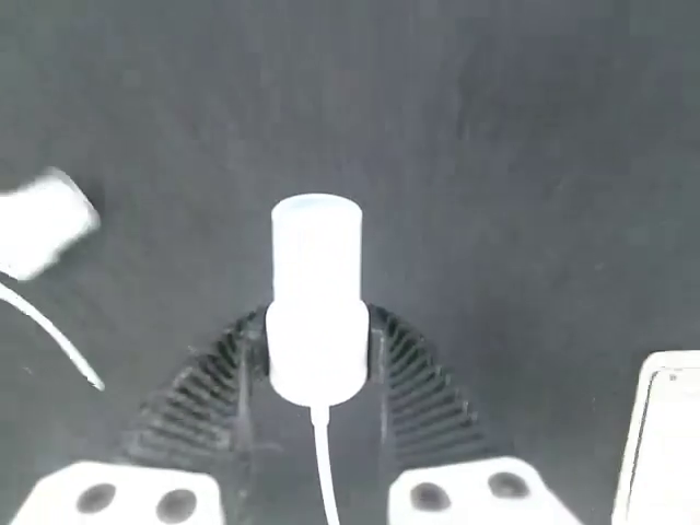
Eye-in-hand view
Question: Please tell me the depth of pixel x=31, y=445 as seen from the camera. No need to be exact.
Answer: 0.25 metres from the camera.

Question: how far pixel x=281, y=339 from pixel x=171, y=464
No need to be exact.
Answer: About 0.04 metres.

Question: How far away from the viewer does pixel x=246, y=207 sit? No need to be exact.
Answer: About 0.22 metres.

Question: What depth does the camera see pixel x=516, y=468 at? No need to be exact.
Answer: Depth: 0.08 metres.

Question: What's the camera depth reading for pixel x=512, y=338? No need to be exact.
Answer: Pixel x=512, y=338 sits about 0.24 metres away.

Question: Can you tell if pixel x=281, y=339 is closer to the camera than pixel x=171, y=464?
Answer: No.

Question: Estimate the camera's range to pixel x=223, y=377. No need to be exact.
Answer: About 0.11 metres.

Question: Now find how far pixel x=31, y=445 is from pixel x=223, y=377. No need to be exact.
Answer: Roughly 0.20 metres.

